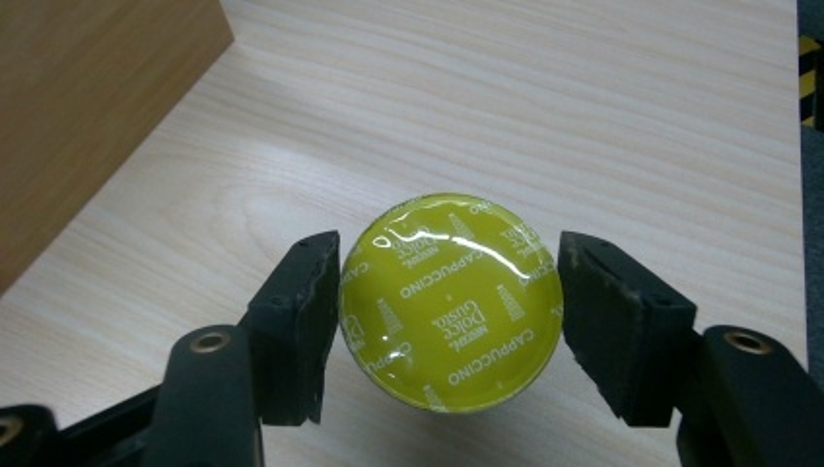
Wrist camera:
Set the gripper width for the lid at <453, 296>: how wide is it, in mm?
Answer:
44 mm.
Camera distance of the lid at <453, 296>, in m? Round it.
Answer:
0.08 m.
